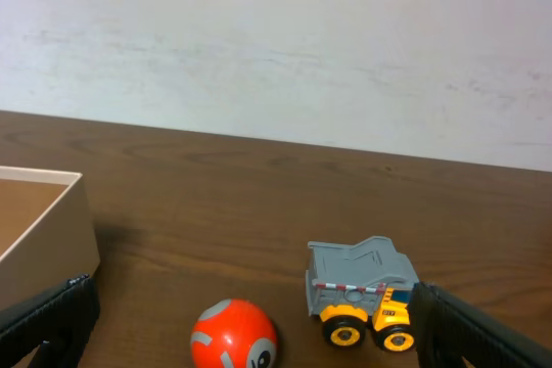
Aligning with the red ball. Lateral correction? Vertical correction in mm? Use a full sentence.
In its own frame, the gripper should go toward the red ball by 10 millimetres to the left and 104 millimetres down.
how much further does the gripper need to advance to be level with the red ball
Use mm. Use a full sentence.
The approach-axis offset between the TCP and the red ball is 78 millimetres.
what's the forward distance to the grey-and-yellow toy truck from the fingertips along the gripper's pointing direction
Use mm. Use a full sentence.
The forward offset of the grey-and-yellow toy truck from the gripper's fingertips along the gripper's pointing direction is 125 millimetres.
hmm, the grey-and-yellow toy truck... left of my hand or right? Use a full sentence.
Relative to the end effector, the grey-and-yellow toy truck falls on the right.
